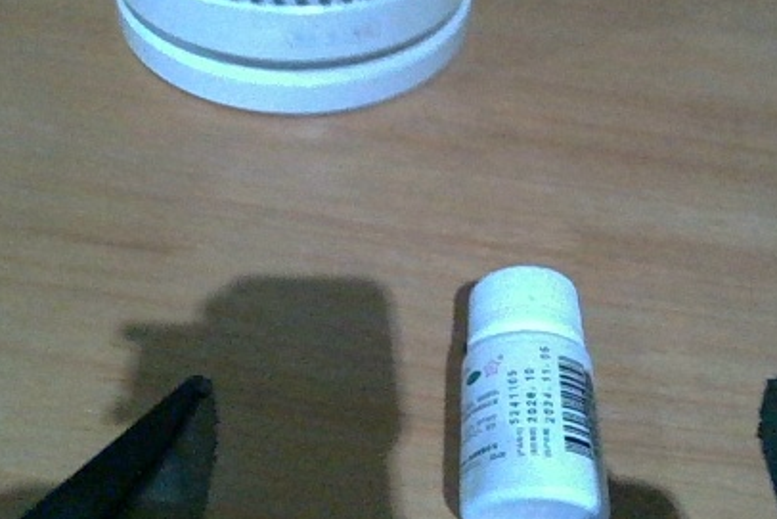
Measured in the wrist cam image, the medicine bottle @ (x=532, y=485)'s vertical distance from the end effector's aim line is 4.1 cm down.
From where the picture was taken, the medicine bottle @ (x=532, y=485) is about 14.1 cm away.
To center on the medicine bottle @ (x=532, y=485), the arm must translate right.
